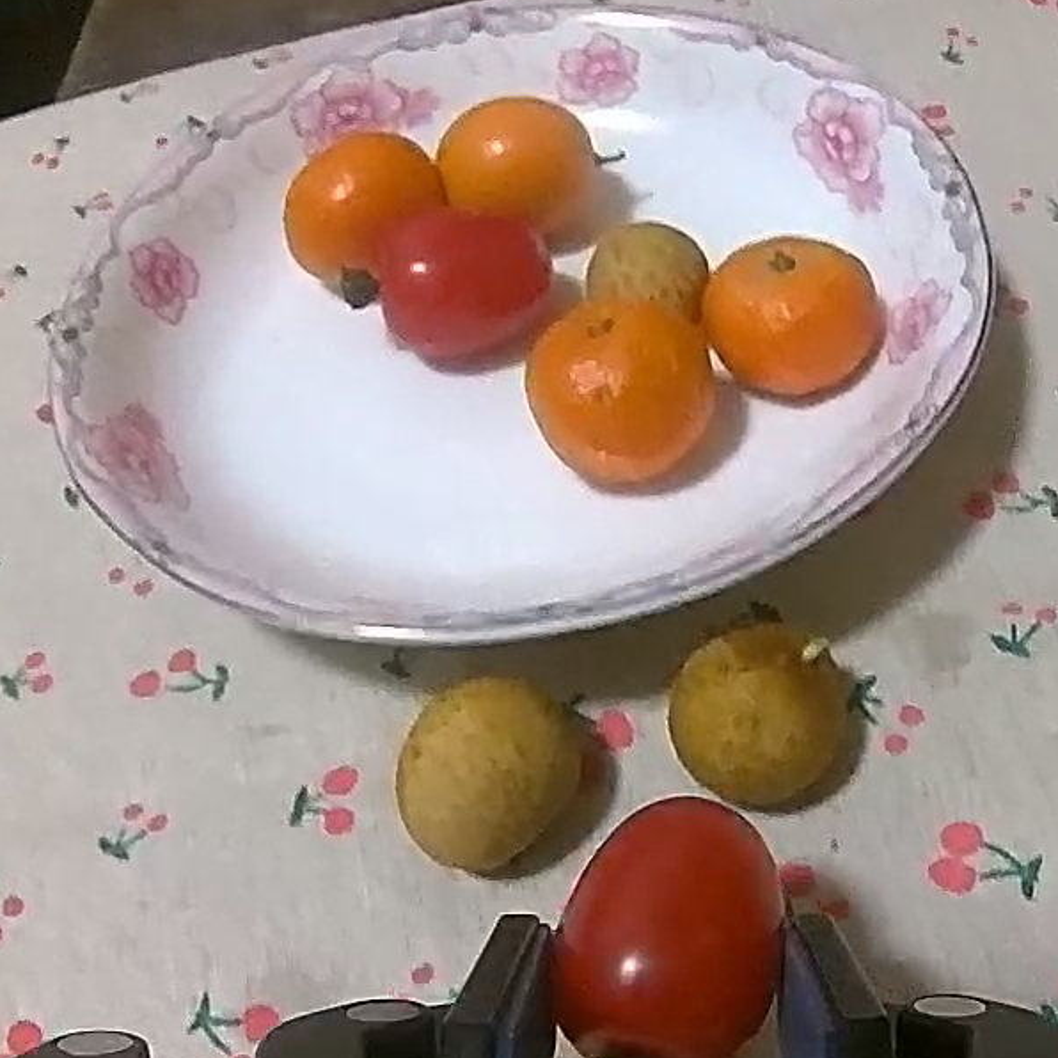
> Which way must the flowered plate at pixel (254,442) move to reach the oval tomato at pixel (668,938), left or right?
right
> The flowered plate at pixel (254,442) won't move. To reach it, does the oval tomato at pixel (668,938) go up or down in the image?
up
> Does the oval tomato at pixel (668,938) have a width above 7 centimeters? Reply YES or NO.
NO
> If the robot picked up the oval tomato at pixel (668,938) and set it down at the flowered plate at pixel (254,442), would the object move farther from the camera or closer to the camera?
farther
